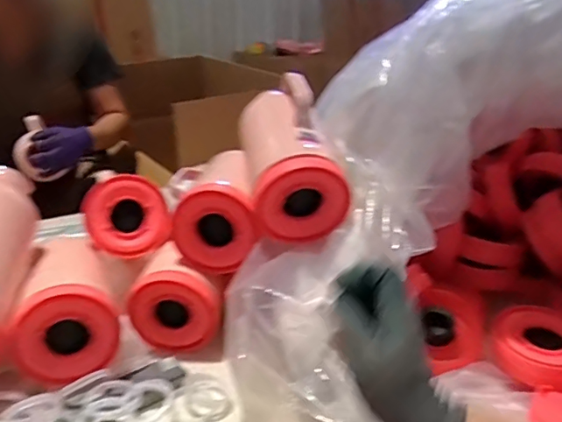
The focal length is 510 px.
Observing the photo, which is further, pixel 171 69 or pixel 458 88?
pixel 171 69

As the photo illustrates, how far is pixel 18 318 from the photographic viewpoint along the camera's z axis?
23.79 inches

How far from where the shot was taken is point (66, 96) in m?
1.413

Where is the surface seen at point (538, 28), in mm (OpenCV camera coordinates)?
(306, -217, 609)

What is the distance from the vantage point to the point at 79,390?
2.084 feet

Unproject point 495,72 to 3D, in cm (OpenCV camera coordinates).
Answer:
(28.3, -18.3, 67.8)

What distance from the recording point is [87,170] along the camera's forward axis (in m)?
1.355

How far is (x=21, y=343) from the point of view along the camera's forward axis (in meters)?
0.619

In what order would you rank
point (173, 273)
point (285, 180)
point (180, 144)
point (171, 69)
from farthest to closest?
point (171, 69) → point (180, 144) → point (173, 273) → point (285, 180)

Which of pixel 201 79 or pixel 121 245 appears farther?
pixel 201 79

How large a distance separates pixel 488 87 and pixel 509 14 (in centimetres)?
11.4

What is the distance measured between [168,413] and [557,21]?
662 mm

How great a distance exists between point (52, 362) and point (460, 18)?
25.82 inches

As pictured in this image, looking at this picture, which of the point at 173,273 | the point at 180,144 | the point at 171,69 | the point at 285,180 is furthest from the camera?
the point at 171,69

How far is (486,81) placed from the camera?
2.270ft

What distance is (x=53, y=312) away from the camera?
62.3cm

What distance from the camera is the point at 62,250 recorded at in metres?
0.769

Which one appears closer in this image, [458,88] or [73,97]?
[458,88]

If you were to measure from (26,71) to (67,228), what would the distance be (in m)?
0.574

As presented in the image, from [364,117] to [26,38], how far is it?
1.036 m

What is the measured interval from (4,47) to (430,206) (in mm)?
1181

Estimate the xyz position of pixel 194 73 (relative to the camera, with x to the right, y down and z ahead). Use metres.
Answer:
(-0.311, -0.497, 1.848)

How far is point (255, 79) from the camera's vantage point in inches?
71.28
